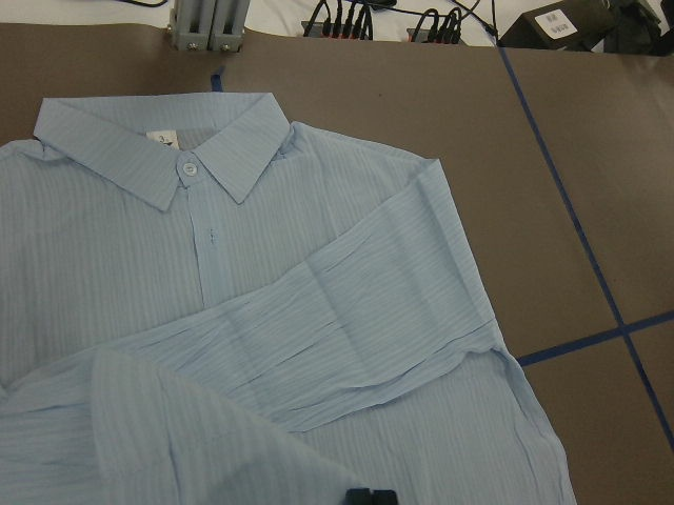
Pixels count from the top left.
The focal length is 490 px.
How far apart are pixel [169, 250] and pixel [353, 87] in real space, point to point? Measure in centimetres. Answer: 27.9 cm.
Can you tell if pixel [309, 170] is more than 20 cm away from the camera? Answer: Yes.
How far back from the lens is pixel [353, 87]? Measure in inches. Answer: 21.5 in.
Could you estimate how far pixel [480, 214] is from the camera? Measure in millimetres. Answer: 544 mm.
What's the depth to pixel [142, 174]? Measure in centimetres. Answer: 42.3 cm.
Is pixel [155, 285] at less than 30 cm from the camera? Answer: No.
